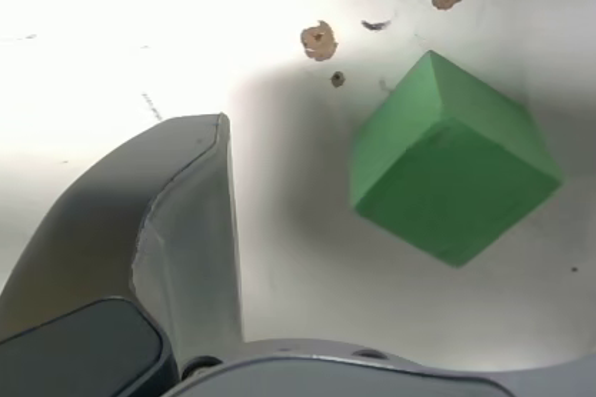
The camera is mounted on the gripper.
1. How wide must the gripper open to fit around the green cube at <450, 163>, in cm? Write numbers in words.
five centimetres
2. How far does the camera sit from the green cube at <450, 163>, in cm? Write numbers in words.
fourteen centimetres
